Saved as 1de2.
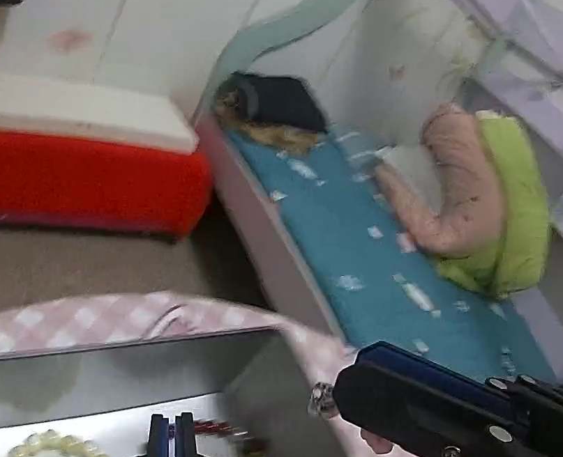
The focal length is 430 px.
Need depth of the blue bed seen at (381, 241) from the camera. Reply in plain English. 4.3 ft or so.
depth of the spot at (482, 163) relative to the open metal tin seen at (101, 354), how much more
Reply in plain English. Something like 4.1 ft.
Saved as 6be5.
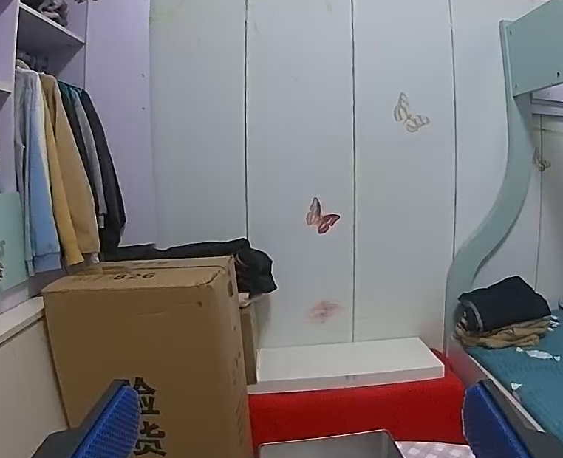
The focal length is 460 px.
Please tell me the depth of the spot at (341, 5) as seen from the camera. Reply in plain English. Somewhere near 5.4 ft.
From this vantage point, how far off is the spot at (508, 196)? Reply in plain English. I'd estimate 5.5 ft.
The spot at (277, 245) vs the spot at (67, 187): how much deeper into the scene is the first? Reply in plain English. 1.7 ft farther.
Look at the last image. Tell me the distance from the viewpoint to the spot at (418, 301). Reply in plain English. The depth is 5.8 ft.
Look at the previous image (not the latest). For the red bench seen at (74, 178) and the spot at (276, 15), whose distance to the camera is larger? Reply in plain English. I think the spot at (276, 15).
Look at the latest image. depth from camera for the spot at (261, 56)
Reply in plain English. It's 5.4 ft away.
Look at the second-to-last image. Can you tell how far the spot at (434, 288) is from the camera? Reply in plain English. Roughly 4.2 ft.
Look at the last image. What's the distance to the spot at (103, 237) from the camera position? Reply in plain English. Roughly 4.9 ft.
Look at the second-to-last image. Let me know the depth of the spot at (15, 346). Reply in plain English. Estimated at 0.6 ft.
